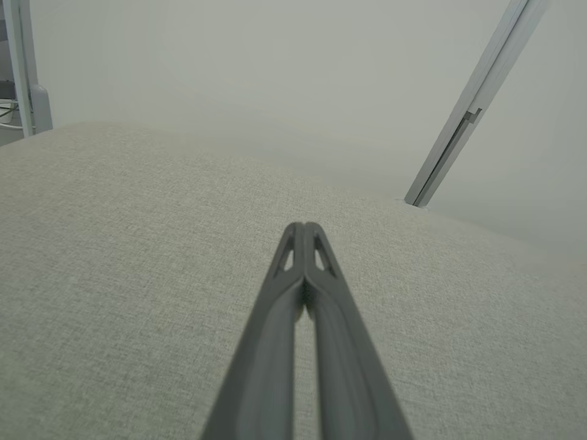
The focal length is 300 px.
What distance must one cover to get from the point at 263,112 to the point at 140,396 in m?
0.649

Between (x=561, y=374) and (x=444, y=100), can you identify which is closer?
(x=561, y=374)

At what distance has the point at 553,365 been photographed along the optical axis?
245 millimetres

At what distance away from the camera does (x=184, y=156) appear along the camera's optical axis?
40.9cm

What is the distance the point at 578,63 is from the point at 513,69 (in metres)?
0.127

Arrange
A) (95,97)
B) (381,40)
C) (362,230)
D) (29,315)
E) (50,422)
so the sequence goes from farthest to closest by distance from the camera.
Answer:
(95,97) → (381,40) → (362,230) → (29,315) → (50,422)

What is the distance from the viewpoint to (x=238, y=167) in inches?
16.76

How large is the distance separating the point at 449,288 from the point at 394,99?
1.608 ft

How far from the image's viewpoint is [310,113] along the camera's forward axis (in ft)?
2.281

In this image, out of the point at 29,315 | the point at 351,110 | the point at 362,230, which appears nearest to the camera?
the point at 29,315

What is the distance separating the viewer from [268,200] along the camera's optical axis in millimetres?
353

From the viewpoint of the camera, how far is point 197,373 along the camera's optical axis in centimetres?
18.5

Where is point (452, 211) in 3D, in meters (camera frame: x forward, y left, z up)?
(0.765, -0.416, 0.023)

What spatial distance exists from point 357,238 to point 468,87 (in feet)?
1.660

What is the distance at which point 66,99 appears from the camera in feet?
2.588

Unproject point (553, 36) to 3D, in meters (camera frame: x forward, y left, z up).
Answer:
(0.527, -0.507, 0.359)

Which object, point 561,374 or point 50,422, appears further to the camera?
point 561,374

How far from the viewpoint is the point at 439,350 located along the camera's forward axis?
234 mm

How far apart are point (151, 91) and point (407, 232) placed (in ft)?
2.274

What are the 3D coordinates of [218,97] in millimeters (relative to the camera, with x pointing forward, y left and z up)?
(713, 178, 292)

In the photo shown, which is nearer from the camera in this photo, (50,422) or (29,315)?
(50,422)

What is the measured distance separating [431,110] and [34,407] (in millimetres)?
737

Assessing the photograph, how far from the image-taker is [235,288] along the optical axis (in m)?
0.238
